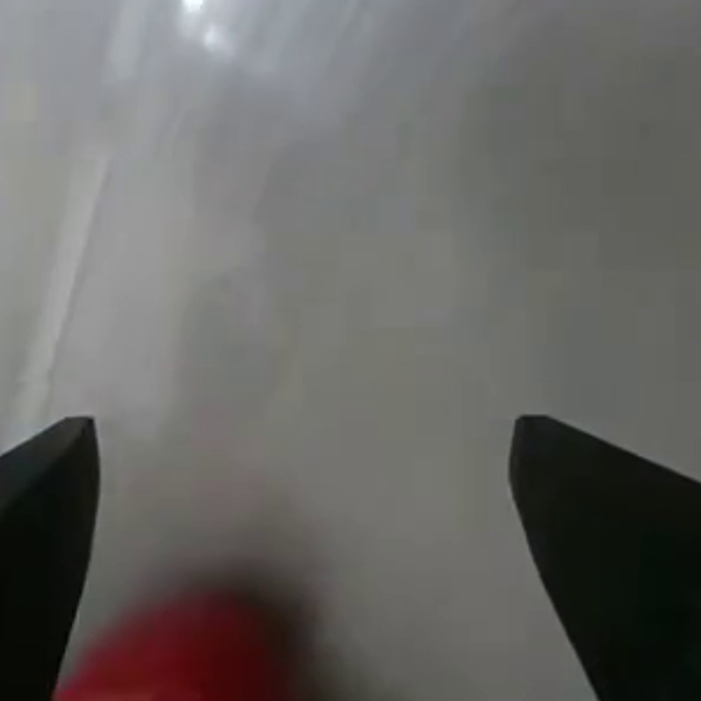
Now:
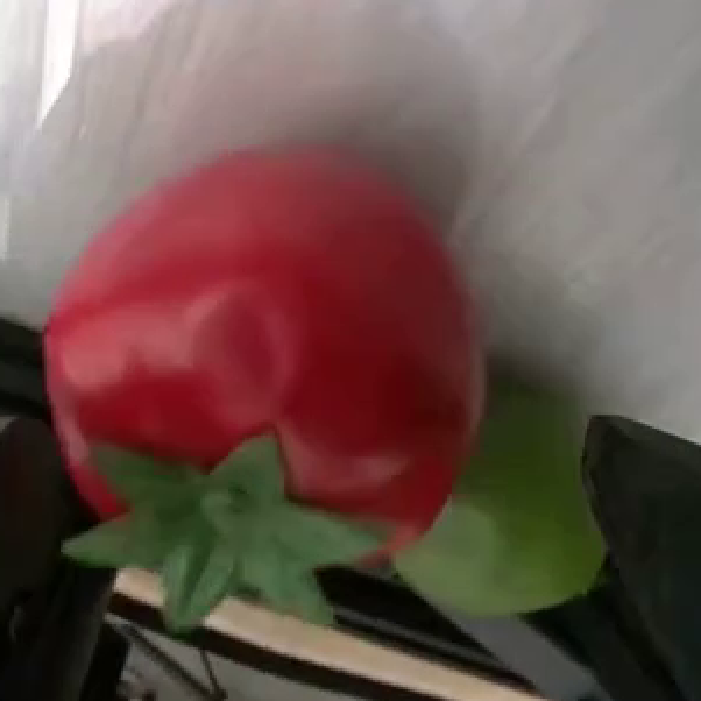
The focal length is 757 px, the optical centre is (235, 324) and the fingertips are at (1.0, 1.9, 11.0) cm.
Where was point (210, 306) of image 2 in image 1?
[148, 695]
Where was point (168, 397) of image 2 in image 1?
out of view
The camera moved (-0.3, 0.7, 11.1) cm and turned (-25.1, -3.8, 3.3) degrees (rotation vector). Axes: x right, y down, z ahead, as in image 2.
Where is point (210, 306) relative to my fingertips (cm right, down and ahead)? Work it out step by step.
In image 1: (148, 695)
Lens distortion: small, but the point shifts too little to triangulate reliably
Depth ≈ 9.2 cm
Right of the camera = (x − centre x) × depth / focal length = (210 − 235) × 9.2 / 757 = -0.3 cm
Down from the camera = (y − centre y) × depth / focal length = (306 − 324) × 9.2 / 757 = -0.2 cm
Offset = (right, down, depth) − fingertips = (-0.3, -0.2, 9.2) − (1.0, 1.9, 11.0) = (-1.3, -2.1, -1.8) cm
Would the fingertips close on that exact spot? no
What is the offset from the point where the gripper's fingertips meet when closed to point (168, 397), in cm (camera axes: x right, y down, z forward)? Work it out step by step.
In image 1: out of view, so can't triangulate
Depth ≈ 9.3 cm
Right of the camera = (x − centre x) × depth / focal length = (168 − 235) × 9.3 / 757 = -0.8 cm
Down from the camera = (y − centre y) × depth / focal length = (397 − 324) × 9.3 / 757 = 0.9 cm
Offset = (right, down, depth) − fingertips = (-0.8, 0.9, 9.3) − (1.0, 1.9, 11.0) = (-1.8, -1.0, -1.7) cm
Would the fingertips close on that exact spot? maybe
